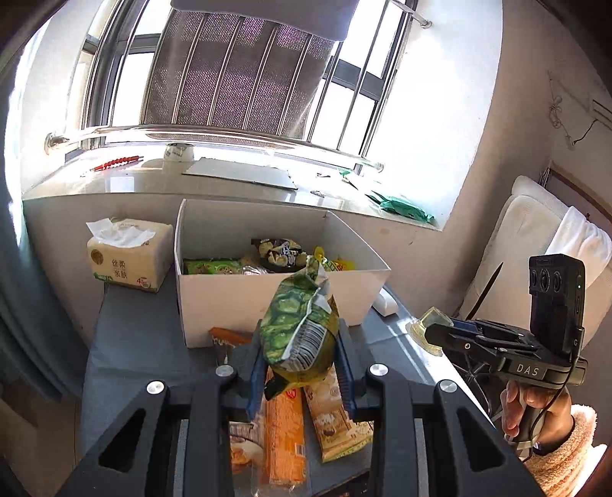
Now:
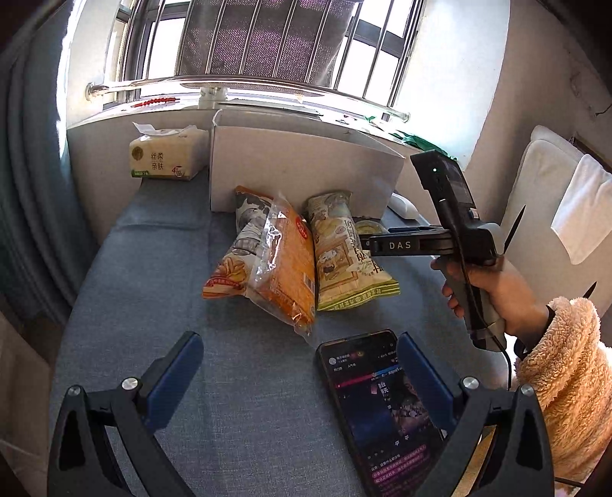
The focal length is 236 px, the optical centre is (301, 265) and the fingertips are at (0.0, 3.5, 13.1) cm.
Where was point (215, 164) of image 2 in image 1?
[185, 310]
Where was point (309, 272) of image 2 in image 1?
[300, 436]
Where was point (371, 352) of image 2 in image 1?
[355, 491]
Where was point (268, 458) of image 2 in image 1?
out of view
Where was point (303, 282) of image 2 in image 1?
[295, 454]
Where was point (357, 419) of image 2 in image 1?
out of view
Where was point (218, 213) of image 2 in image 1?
[196, 348]
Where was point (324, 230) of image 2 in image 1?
[317, 387]
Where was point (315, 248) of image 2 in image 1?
[308, 406]
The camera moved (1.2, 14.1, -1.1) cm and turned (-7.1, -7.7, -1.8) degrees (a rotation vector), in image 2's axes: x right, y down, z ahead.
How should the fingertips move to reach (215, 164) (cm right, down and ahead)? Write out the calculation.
In image 1: (185, 310)
Lens distortion: too large to triangulate
Depth ≈ 25.7 cm
Right of the camera ≈ -10.6 cm
Down from the camera ≈ -12.4 cm
Offset = (right, down, depth) − fingertips = (-10.6, -12.4, 25.7) − (0.0, 3.5, 13.1) = (-10.6, -15.9, 12.6) cm
Between the fingers? no
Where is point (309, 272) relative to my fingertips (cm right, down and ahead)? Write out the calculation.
In image 1: (300, 436)
Lens distortion: too large to triangulate
Depth ≈ 21.9 cm
Right of the camera = (x − centre x) × depth / focal length = (309 − 301) × 21.9 / 236 = 0.7 cm
Down from the camera = (y − centre y) × depth / focal length = (272 − 265) × 21.9 / 236 = 0.6 cm
Offset = (right, down, depth) − fingertips = (0.7, 0.6, 21.9) − (0.0, 3.5, 13.1) = (0.7, -2.9, 8.8) cm
Between the fingers? no
